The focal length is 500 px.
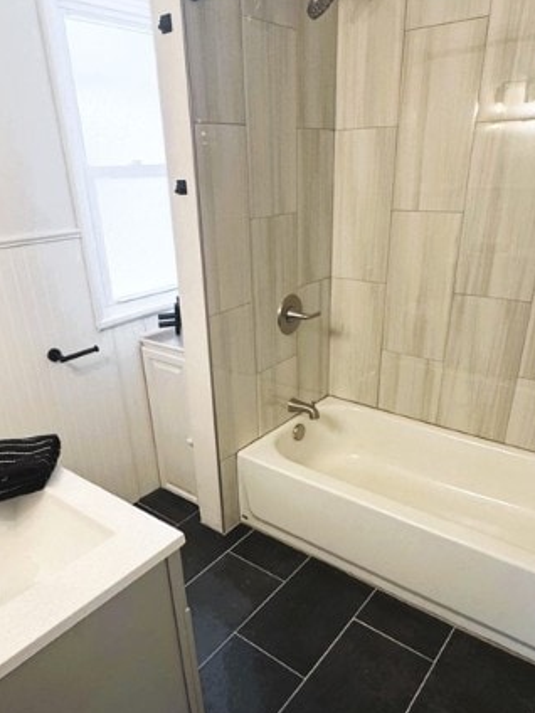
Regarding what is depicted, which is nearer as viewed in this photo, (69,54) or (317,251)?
(69,54)

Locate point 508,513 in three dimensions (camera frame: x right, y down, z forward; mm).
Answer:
(1045, 698, 2096)

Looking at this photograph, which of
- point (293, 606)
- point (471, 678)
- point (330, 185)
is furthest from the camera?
point (330, 185)

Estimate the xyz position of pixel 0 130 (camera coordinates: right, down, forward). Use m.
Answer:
(-0.90, -0.74, 1.79)

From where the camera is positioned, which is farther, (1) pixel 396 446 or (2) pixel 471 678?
(1) pixel 396 446

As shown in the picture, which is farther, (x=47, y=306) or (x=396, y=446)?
(x=396, y=446)

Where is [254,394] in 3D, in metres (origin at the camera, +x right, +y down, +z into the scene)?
(-0.06, 0.19, 2.20)

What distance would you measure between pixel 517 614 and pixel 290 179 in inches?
71.3

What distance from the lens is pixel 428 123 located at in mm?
2094

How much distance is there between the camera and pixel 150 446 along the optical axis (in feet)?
8.17

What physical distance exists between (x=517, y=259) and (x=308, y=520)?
4.31 feet

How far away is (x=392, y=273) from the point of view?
2325mm

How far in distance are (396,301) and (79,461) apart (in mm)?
1609

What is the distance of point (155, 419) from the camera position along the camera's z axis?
245 centimetres

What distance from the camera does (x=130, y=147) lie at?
232cm

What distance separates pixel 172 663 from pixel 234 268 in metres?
1.38

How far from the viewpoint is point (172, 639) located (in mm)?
977

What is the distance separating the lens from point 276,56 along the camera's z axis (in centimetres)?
198

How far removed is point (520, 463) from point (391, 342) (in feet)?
2.56

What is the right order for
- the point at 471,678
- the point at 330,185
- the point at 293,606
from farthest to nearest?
the point at 330,185
the point at 293,606
the point at 471,678

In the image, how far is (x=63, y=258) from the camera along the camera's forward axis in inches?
79.3

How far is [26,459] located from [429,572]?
137 centimetres

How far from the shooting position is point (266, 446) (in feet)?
7.23
